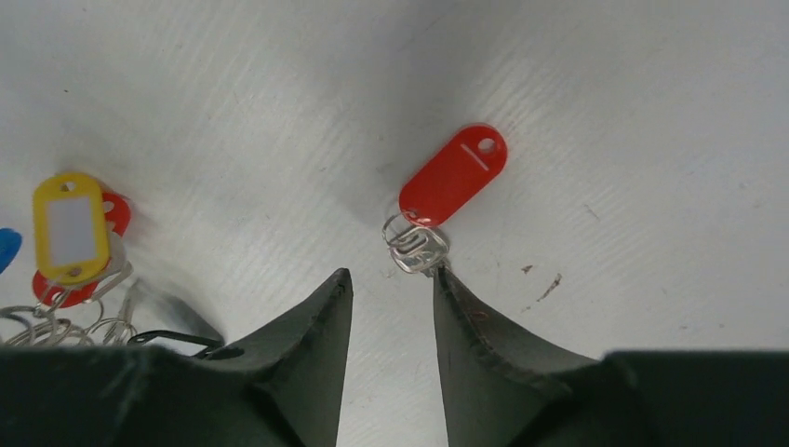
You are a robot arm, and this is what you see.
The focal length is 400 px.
In the robot's view, is the red tag at (467, 163) narrower than 0.45 inches?
A) Yes
B) No
B
Down or up in the picture: which way must the yellow tag at (73, 242) go to end up at the red tag at (467, 163)?
A) up
B) down
A
Which side of the image would the red tag at (467, 163) move toward on its way to the yellow tag at (73, 242), the left or the right?
A) left
B) right
A
